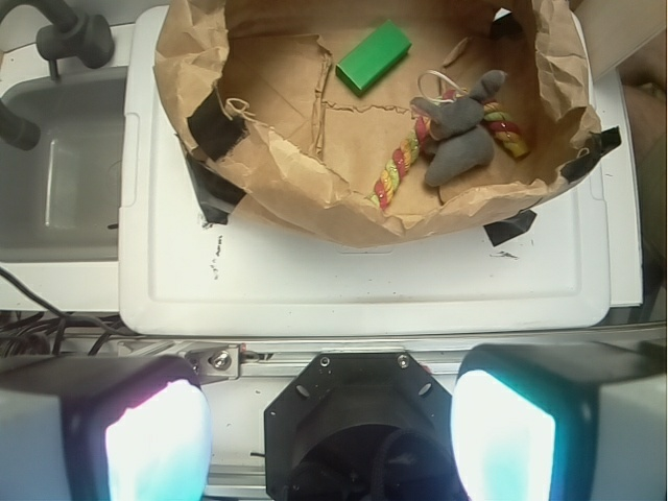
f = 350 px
Prompt: Please report the distance between the lens and pixel column 136, row 285.
a: 991 millimetres
b: 433 millimetres
c: 286 millimetres
d: 655 millimetres
Response: c

Prompt: Say how far pixel column 192, row 195 is from pixel column 209, row 306.
a: 94 millimetres
b: 40 millimetres
c: 26 millimetres
d: 61 millimetres
Response: a

Prompt: How far would I have to move to get from pixel column 609, row 242 to pixel column 654, row 328 in a straight line?
a: 90 millimetres
b: 52 millimetres
Response: a

Prompt: What's the distance to pixel column 280, row 285 from the camera position?
a: 117 millimetres
b: 282 millimetres
c: 182 millimetres
Response: b

Prompt: What's the camera's distance to pixel column 490, row 244?
a: 544 millimetres
b: 279 millimetres
c: 1058 millimetres
d: 144 millimetres
Response: b

